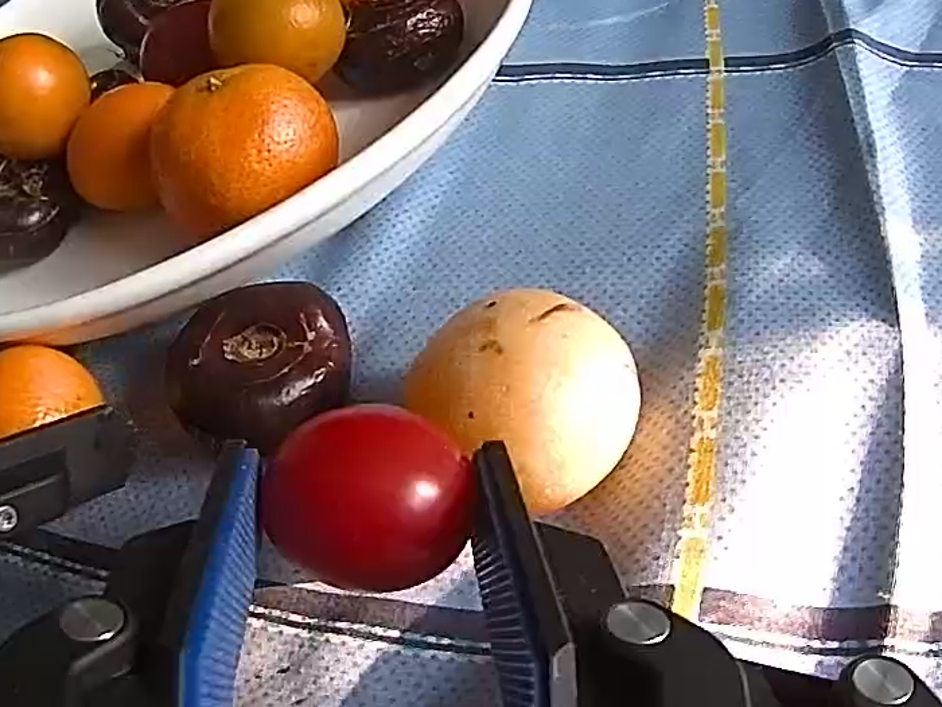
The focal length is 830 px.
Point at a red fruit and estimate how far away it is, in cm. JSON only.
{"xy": [372, 500], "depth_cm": 11.1}
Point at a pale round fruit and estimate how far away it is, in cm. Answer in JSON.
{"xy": [524, 395], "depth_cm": 13.4}
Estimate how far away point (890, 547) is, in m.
0.12
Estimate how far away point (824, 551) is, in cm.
12.1
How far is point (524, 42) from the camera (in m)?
0.26
